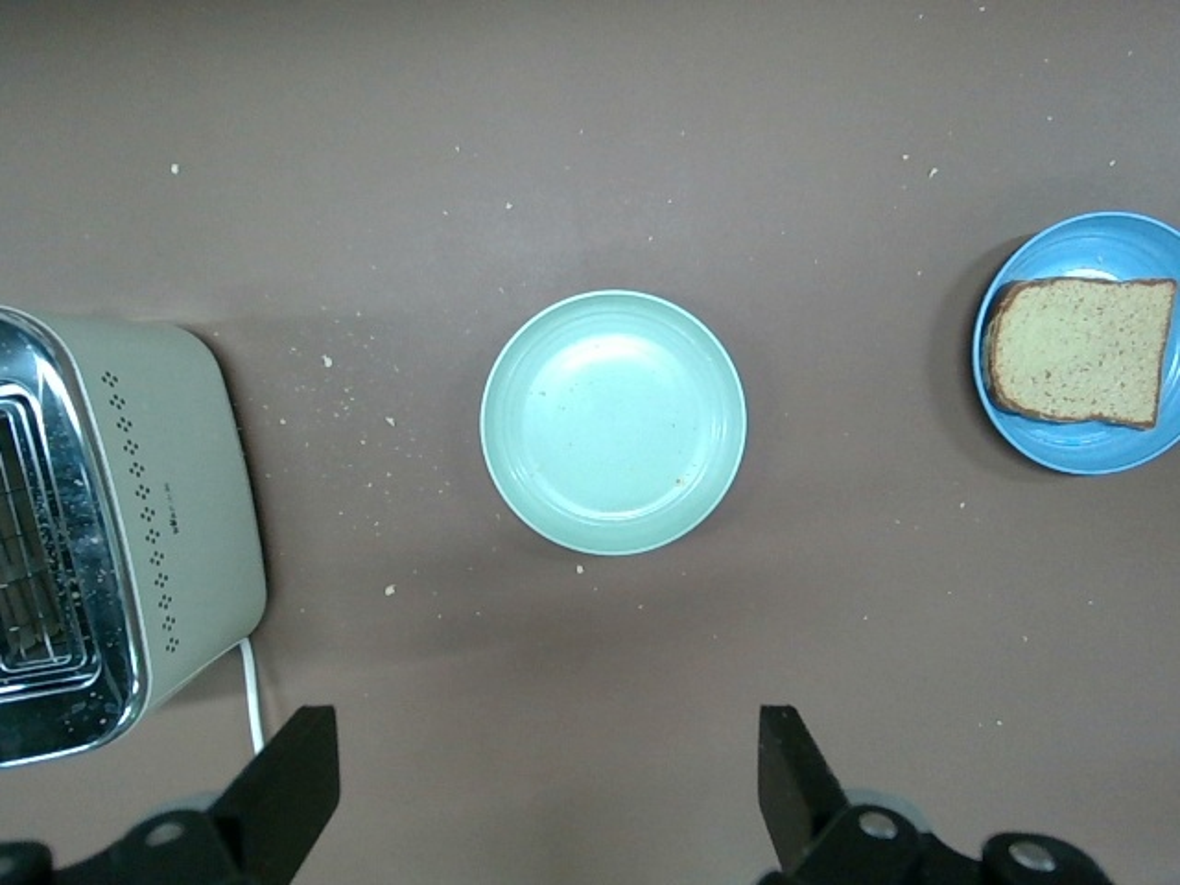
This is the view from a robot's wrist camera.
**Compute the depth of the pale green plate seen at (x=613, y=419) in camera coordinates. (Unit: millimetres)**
Approx. 552 mm.

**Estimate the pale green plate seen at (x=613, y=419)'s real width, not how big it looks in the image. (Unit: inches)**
Approx. 8 in.

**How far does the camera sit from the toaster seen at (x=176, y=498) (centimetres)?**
Approx. 44 cm.

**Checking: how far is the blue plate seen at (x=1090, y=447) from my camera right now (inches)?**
Approx. 22 in.

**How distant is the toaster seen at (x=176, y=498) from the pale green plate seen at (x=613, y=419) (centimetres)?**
Approx. 30 cm.

